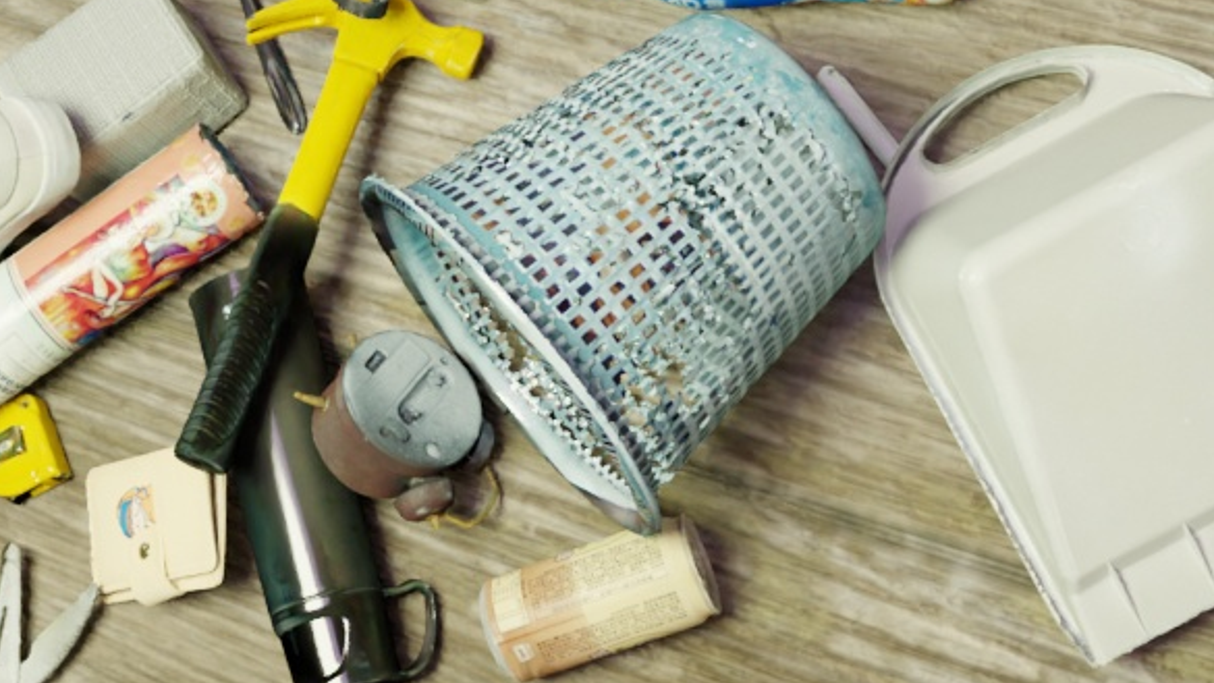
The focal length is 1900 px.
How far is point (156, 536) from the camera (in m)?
1.070
